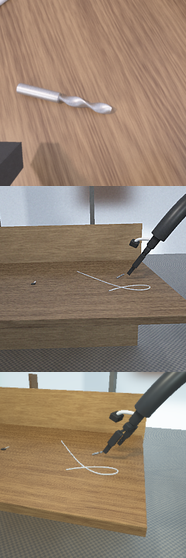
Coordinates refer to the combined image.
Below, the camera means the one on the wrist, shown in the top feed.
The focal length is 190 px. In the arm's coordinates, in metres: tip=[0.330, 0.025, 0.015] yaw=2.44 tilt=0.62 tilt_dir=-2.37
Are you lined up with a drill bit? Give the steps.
Drill bit: pixel (58, 97)
Where the gripper would land if lowered straight down: (103, 159)
Error right in the image ≈ -0.038 m
Error up in the image ≈ 0.045 m
Image right, in the arm's axes = (cos(yaw), sin(yaw)) = (cos(2.44), sin(2.44)) = (-0.764, 0.645)
Image up, in the arm's axes = (-sin(yaw), cos(yaw)) = (-0.645, -0.764)
Move = error right · image right + error up · image up = -0.038 · (-0.764, 0.645) + 0.045 · (-0.645, -0.764) = (0.000, -0.059) m
Target = tip + move = (0.330, 0.025) + (0.000, -0.059) = (0.330, -0.034) m
Distance to move = √(0.000² + (-0.059)²) = 0.059 m
Lined up (within 0.02 m)? 0.059 ≥ 0.02, so no
